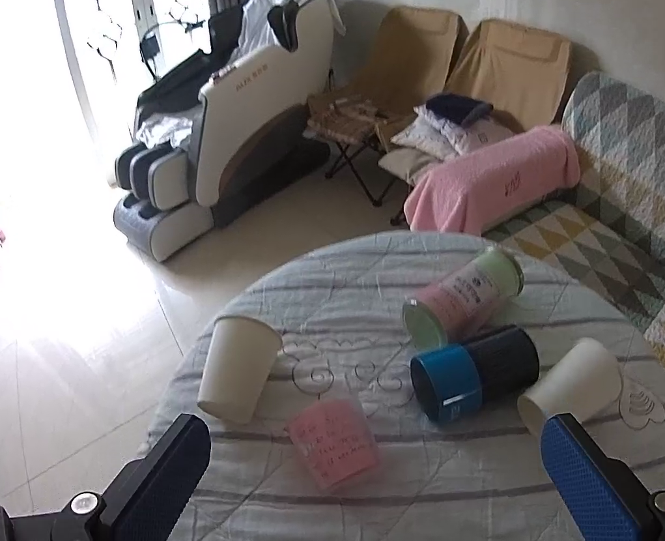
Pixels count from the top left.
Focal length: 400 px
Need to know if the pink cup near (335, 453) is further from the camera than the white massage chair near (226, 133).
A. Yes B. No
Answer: B.
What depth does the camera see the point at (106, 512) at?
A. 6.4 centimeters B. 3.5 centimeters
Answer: A.
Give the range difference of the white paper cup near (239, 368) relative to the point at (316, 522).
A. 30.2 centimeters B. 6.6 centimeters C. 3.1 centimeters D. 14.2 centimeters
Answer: B.
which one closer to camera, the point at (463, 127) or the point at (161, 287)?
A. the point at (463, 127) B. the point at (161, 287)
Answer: A.
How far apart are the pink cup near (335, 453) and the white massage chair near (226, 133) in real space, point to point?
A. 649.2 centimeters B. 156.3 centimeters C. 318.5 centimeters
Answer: B.
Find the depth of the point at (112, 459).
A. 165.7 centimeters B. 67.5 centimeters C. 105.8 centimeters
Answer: C.
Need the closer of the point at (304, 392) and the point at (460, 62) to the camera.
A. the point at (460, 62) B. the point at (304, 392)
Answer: B.
